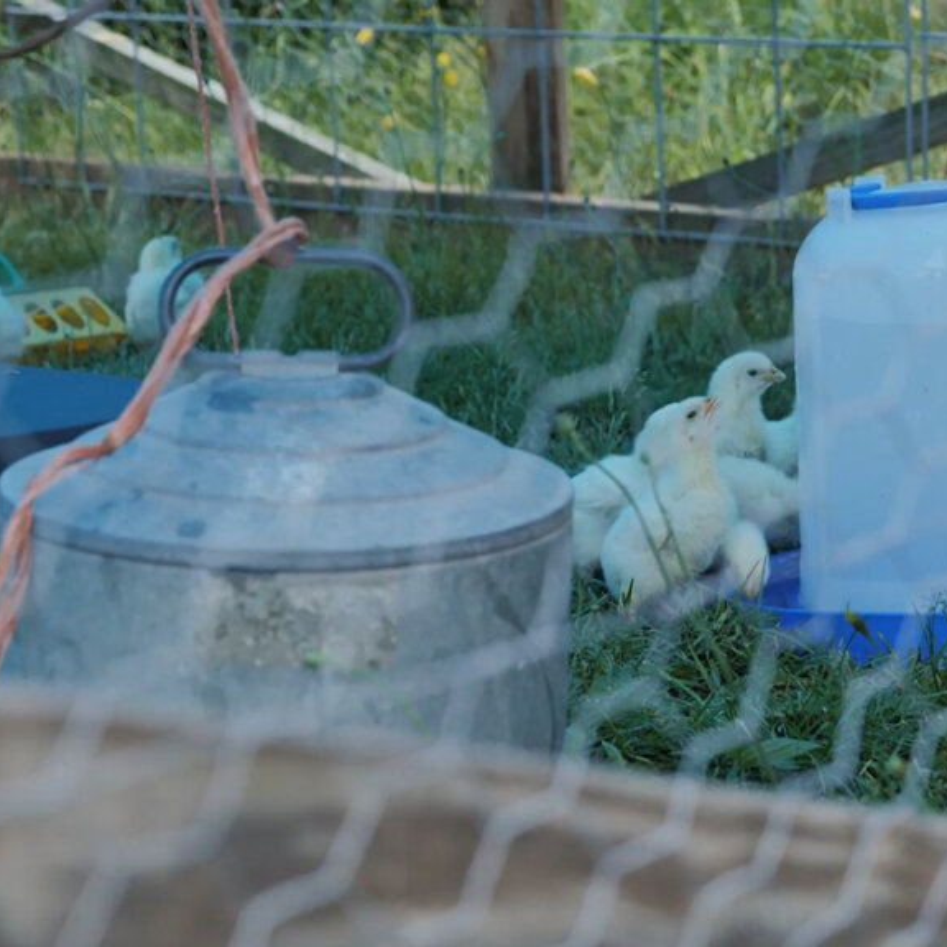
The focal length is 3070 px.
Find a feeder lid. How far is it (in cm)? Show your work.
Pixel: (296, 479)
Edge pixels: (4, 479), (564, 479)
Span in the image = 564 − 4 = 560 px
Physical span ≈ 28.8 cm
Distance from the camera = focal length × physical span ÷ span in the image = 3070 × 28.8 ÷ 560 = 157.9 cm
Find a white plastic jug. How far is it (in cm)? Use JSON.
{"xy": [928, 400], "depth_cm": 213.2}
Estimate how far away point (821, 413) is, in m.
2.172
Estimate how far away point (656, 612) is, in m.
2.186
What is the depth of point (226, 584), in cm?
154.1
